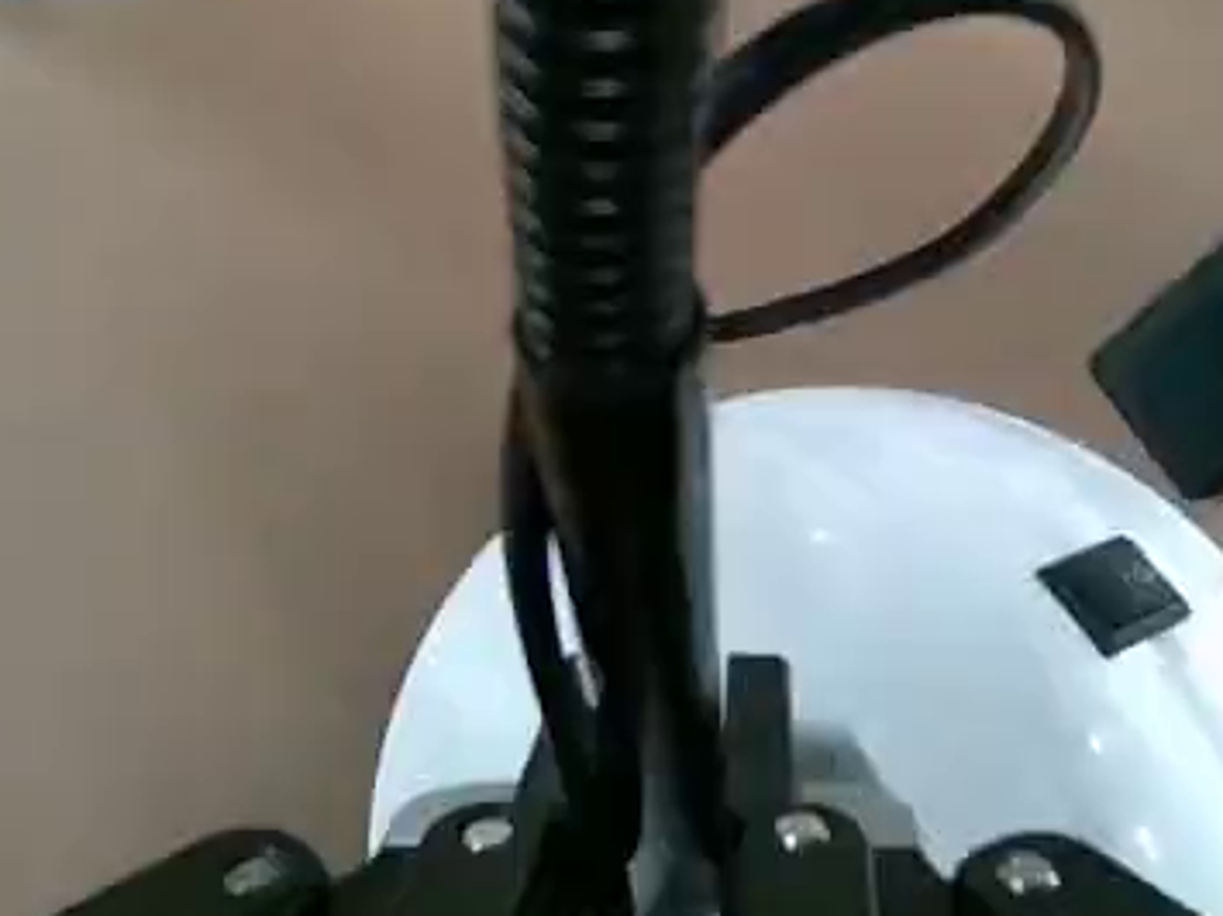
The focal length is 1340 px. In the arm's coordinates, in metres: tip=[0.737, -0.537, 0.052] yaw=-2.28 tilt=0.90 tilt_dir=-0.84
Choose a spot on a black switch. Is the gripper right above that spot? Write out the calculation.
Black switch: at (1117, 594)
Where the gripper would land: (647, 868)
Gap right in the picture ≈ 0.067 m
Gap up in the picture ≈ 0.038 m
Picture right, in the arm's axes = (cos(yaw), sin(yaw)) = (cos(-2.28), sin(-2.28)) = (-0.651, -0.759)
Picture up, in the arm's axes = (-sin(yaw), cos(yaw)) = (0.759, -0.651)
Move = gap right * picture right + gap up * picture up = 0.067 * (-0.651, -0.759) + 0.038 * (0.759, -0.651) = (-0.015, -0.076) m
New position = tip + move = (0.737, -0.537) + (-0.015, -0.076) = (0.722, -0.613) m
Distance to move = sqrt((-0.015)^2 + (-0.076)^2) = 0.077 m
Lined up (within 0.02 m)? 0.077 >= 0.02, so no
